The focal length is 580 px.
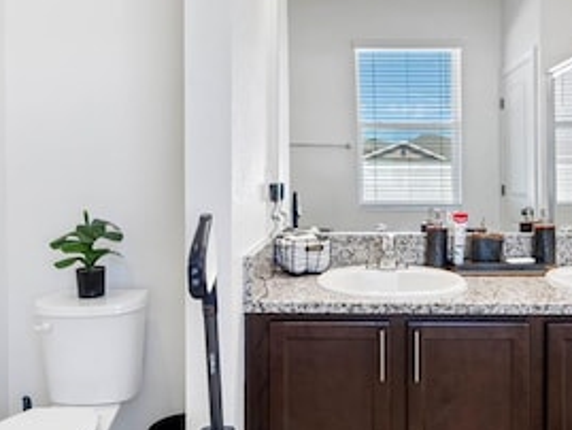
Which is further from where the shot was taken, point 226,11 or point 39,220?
point 39,220

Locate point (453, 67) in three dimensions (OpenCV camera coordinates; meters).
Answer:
(0.69, -0.60, 2.26)

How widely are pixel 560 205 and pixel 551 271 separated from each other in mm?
318

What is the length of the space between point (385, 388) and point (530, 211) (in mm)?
1024

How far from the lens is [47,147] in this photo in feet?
7.97

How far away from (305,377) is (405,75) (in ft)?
4.13

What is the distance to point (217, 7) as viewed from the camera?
1.66m

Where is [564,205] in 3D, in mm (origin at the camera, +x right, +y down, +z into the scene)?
(1127, -41, 2238)

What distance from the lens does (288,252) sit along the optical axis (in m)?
2.08

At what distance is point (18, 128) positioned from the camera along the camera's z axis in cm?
244

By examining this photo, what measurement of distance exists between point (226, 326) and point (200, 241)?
1.75 ft

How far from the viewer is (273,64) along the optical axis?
230cm

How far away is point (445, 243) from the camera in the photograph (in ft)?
7.30

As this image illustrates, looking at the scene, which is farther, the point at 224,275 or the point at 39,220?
the point at 39,220

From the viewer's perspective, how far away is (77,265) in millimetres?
2377

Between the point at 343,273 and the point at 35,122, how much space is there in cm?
140

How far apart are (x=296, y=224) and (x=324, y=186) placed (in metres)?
0.19

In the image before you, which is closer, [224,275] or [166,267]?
[224,275]

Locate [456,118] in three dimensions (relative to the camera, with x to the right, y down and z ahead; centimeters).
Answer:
(70, -40, 228)

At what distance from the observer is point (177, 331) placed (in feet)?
7.97

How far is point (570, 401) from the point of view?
1649 millimetres
